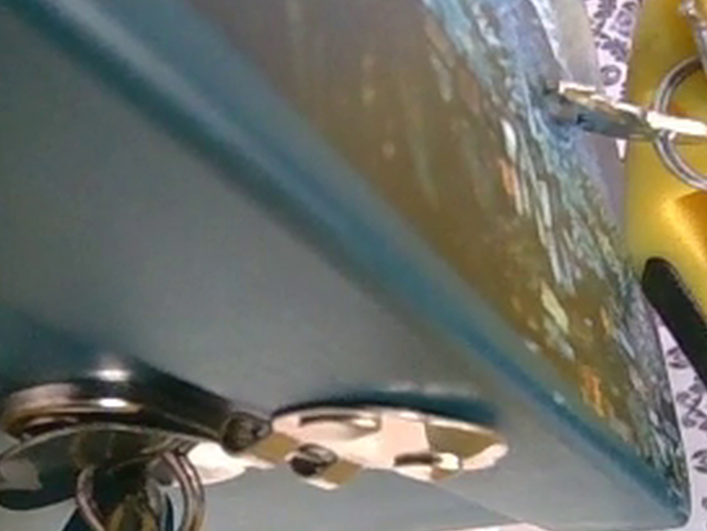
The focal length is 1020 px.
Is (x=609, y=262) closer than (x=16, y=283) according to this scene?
No

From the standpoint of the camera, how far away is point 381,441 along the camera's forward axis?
0.250 feet

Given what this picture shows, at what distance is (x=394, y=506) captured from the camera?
120 mm

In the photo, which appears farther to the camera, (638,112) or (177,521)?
(638,112)

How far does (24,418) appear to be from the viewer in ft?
0.229

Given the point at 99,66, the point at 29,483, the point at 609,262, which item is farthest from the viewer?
the point at 609,262

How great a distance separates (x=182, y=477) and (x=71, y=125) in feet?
0.156

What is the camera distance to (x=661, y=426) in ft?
0.389

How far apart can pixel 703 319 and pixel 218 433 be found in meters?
0.080

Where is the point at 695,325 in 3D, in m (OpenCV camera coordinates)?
(0.043, 0.007, 0.136)

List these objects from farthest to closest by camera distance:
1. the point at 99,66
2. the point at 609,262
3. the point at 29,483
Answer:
the point at 609,262
the point at 29,483
the point at 99,66

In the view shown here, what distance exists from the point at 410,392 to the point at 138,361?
0.019 m

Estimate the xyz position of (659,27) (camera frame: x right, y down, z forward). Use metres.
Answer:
(0.034, -0.027, 0.119)

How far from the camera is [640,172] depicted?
128 mm

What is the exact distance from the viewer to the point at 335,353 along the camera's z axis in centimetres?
6.3

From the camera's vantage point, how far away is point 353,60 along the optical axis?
0.055 m

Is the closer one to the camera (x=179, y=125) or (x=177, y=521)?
(x=179, y=125)

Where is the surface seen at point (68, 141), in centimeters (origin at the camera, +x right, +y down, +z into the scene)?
(-1.1, -0.5, 4.0)

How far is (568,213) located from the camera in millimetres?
100

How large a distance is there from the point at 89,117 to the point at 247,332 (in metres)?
0.024

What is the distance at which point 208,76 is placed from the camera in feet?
0.132

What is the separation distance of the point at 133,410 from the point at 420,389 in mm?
20

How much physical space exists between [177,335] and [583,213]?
0.061 meters
